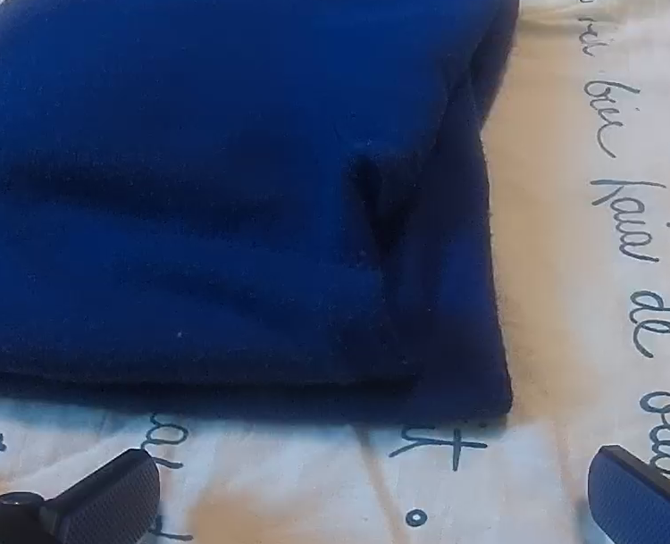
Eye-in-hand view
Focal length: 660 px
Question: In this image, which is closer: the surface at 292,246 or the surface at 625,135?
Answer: The surface at 292,246

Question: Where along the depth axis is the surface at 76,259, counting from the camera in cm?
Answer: Approx. 17.5 cm

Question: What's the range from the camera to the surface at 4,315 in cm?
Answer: Approx. 16.6 cm

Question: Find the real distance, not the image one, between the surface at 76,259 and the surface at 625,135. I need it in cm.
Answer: Approx. 19.6 cm

